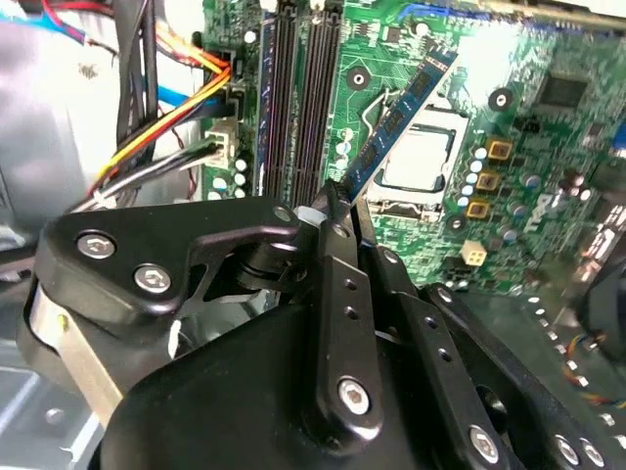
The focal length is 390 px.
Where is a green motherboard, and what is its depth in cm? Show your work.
Position in the image: (485, 195)
Endpoints: (328, 127), (597, 168)
Size in the image = sqrt((597 - 328)^2 + (168 - 127)^2) = 272 px
True size: about 15.4 cm
Distance from the camera = focal length * true size / size in the image = 390 * 15.4 / 272 = 22.1 cm
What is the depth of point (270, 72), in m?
0.19
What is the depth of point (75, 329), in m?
0.07
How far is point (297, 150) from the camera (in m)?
0.21
